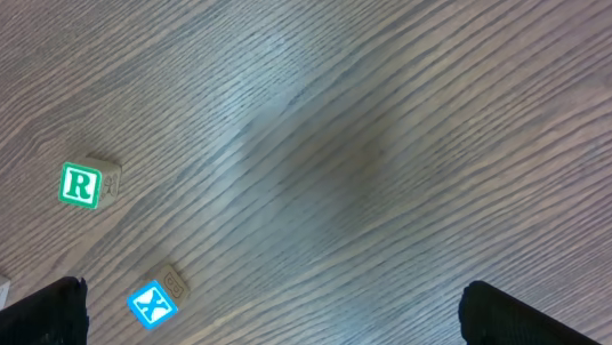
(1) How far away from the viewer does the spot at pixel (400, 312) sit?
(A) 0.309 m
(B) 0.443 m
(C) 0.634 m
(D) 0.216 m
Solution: A
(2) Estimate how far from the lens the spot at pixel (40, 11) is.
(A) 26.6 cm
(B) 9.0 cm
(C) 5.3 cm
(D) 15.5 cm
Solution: A
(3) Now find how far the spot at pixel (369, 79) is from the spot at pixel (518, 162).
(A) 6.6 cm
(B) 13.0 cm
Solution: B
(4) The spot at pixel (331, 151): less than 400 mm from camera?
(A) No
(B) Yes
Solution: B
